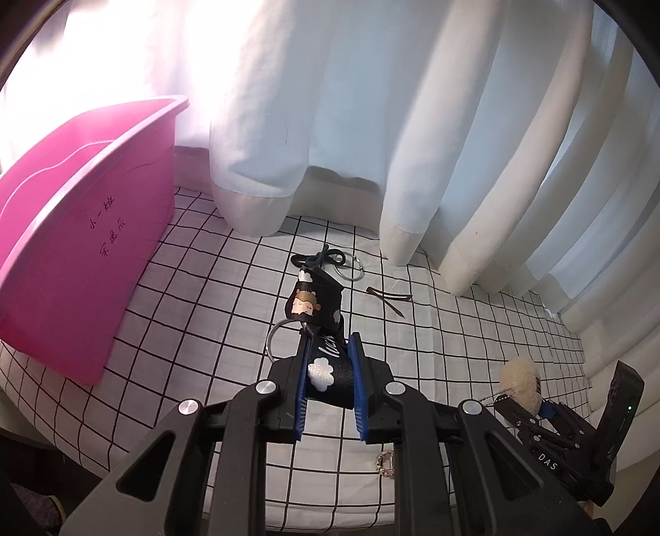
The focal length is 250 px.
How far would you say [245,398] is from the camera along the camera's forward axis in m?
0.069

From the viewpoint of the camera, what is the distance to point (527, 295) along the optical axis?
0.470 m

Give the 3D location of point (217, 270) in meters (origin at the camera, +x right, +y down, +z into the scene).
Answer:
(-0.144, -0.006, 0.303)

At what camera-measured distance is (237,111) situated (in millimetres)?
223

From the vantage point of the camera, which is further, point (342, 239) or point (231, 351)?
point (342, 239)

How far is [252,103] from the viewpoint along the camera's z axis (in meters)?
0.216

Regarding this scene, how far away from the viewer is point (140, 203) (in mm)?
215

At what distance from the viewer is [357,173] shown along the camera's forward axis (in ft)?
1.196

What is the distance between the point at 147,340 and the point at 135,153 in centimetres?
19.7

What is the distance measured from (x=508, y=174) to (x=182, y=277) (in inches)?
17.36

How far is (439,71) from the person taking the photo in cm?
18.6

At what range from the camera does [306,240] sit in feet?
1.243

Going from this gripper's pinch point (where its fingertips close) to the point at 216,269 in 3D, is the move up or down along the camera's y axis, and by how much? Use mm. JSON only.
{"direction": "up", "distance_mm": 42}

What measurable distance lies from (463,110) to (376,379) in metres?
0.277

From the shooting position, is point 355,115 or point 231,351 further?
point 355,115

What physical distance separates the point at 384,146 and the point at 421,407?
35.0cm

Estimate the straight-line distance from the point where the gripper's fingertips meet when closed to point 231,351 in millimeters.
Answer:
164

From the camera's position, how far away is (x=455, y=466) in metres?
0.051

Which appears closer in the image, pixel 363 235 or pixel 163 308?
pixel 163 308

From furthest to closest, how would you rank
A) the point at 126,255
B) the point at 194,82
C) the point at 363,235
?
the point at 363,235 > the point at 194,82 > the point at 126,255

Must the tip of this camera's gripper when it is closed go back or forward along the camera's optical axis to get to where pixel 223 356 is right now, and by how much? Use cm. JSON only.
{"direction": "forward", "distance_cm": 11.1}

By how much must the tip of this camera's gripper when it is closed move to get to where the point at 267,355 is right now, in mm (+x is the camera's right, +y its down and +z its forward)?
(-66, 51, 124)

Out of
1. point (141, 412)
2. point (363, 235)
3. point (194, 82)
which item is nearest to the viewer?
point (141, 412)

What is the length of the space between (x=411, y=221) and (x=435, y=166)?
89 millimetres

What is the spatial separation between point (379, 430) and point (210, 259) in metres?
0.309

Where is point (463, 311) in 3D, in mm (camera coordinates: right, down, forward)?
(220, 59, 374)

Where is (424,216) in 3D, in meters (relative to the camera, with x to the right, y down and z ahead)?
(0.131, -0.081, 0.327)
